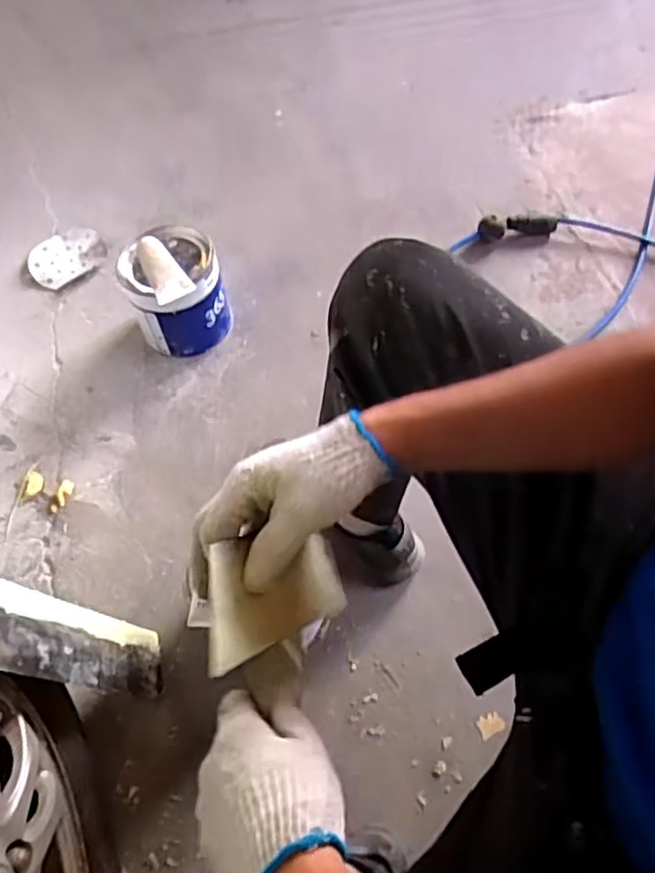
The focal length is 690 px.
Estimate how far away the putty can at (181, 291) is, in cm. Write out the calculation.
Endpoints: (150, 229), (207, 352)
Physical size ≈ 21.6 cm
Apparent size = √((207 − 150)² + (352 − 229)²) = 136 px
Depth = focal length × physical size / apparent size = 690 × 21.6 / 136 = 109.6 cm
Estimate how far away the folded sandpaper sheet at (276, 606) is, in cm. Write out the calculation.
Endpoints: (224, 541), (224, 676)
Physical size ≈ 9.1 cm
Apparent size = 676 − 541 = 135 px
Depth = focal length × physical size / apparent size = 690 × 9.1 / 135 = 46.5 cm
